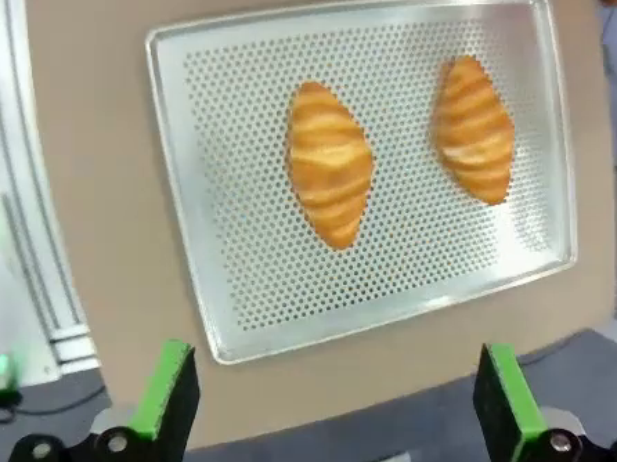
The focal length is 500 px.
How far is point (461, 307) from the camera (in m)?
0.515
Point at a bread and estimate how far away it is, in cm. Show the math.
Pixel: (329, 151)
Edges: (331, 93), (331, 246)
Apparent size = 246 − 93 = 153 px
Real size ≈ 13.2 cm
Distance from the camera = focal length × real size / apparent size = 500 × 13.2 / 153 = 43.1 cm
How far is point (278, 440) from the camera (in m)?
1.494
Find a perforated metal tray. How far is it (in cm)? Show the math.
Pixel: (277, 292)
Edges: (343, 2), (397, 318)
Apparent size = √((397 − 343)² + (318 − 2)²) = 321 px
Real size ≈ 30.8 cm
Distance from the camera = focal length × real size / apparent size = 500 × 30.8 / 321 = 48.0 cm
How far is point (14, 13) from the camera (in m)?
0.470
